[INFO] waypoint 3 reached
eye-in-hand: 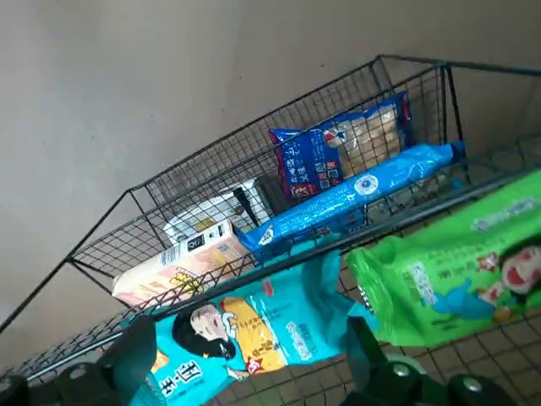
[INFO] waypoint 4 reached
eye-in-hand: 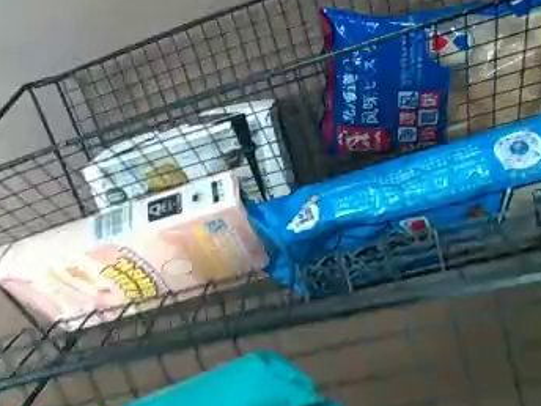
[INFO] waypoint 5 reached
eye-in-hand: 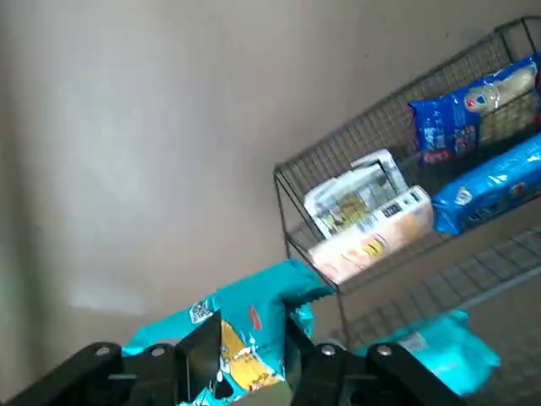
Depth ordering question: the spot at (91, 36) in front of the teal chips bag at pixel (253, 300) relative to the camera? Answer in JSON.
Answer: {"value": false}
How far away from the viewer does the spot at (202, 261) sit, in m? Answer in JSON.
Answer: {"value_m": 0.646}
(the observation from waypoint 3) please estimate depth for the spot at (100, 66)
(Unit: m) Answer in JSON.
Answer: {"value_m": 0.511}
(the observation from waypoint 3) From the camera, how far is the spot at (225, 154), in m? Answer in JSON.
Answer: {"value_m": 0.518}
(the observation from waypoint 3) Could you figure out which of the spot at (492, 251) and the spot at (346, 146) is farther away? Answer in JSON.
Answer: {"value": "spot at (346, 146)"}
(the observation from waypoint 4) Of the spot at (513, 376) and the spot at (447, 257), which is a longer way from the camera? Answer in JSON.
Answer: {"value": "spot at (513, 376)"}
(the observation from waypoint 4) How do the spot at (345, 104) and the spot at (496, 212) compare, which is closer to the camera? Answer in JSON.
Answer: {"value": "spot at (496, 212)"}
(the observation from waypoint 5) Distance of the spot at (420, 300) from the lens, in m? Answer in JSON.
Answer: {"value_m": 0.626}
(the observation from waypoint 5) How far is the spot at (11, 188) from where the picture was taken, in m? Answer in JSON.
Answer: {"value_m": 0.638}
